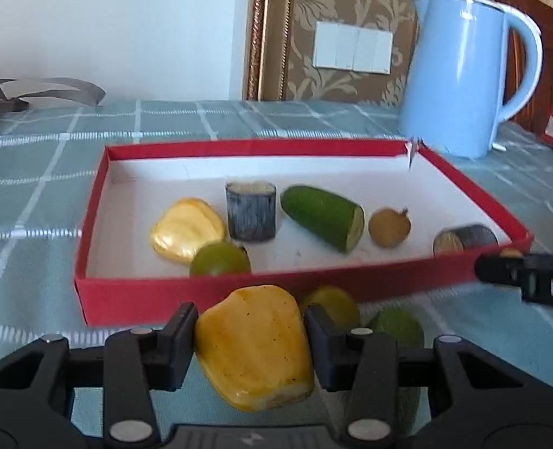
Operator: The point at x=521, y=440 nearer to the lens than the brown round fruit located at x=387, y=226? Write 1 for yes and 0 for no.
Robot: 1
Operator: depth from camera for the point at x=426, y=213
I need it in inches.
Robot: around 14.0 inches
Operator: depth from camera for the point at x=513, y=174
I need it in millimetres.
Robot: around 509 millimetres
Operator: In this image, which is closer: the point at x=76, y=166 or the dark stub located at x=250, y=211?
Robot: the dark stub located at x=250, y=211
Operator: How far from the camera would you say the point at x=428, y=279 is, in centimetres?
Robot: around 25.0 centimetres
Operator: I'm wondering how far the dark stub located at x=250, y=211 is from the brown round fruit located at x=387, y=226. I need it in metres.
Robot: around 0.102 metres
